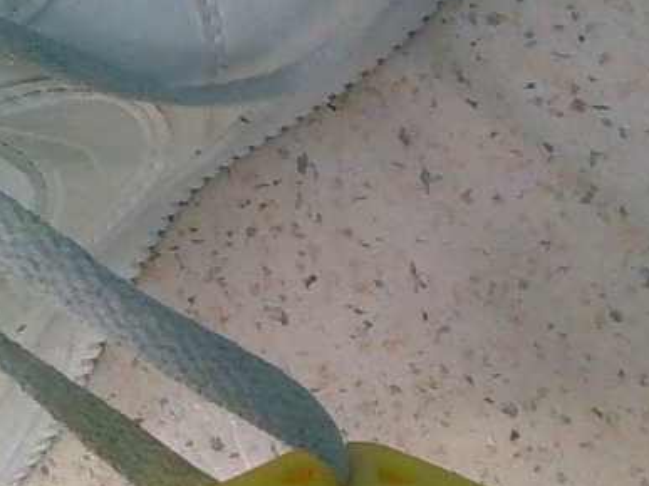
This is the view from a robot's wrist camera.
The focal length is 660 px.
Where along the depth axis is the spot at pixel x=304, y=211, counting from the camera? 0.166 m
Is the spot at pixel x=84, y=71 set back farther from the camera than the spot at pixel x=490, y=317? Nope
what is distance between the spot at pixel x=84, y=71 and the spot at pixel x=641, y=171 0.117 m
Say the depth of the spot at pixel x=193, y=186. 0.167 m
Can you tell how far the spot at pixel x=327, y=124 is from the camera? 0.165 m
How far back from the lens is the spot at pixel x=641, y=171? 0.145 m
